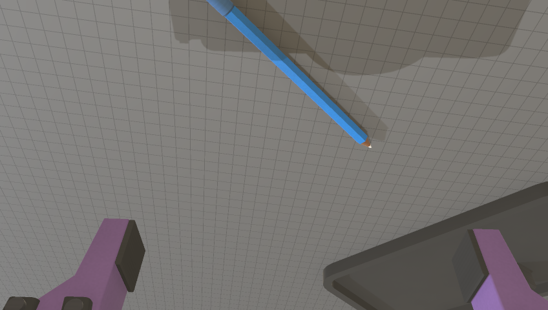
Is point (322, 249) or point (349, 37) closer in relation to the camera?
point (349, 37)

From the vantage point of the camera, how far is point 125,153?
1.006ft

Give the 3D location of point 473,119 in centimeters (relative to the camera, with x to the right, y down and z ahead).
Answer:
(12.5, -2.2, 27.0)

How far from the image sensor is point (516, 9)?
21.8cm

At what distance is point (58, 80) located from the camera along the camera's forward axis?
26.3 cm

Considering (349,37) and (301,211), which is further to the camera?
(301,211)

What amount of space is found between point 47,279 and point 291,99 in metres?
0.347

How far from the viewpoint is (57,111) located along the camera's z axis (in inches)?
11.08

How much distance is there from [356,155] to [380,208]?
0.064m

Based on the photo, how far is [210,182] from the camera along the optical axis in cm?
32.5

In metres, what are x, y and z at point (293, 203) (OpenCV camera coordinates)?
(0.015, 0.038, 0.339)

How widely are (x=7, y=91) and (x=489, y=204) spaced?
0.343 m

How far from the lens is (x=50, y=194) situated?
1.129 ft

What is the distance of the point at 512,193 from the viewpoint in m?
0.318

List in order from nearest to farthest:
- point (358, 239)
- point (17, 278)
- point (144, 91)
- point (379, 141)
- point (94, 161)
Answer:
point (144, 91), point (379, 141), point (94, 161), point (358, 239), point (17, 278)

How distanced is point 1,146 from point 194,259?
18.7 cm

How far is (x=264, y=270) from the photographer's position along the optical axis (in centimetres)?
41.3
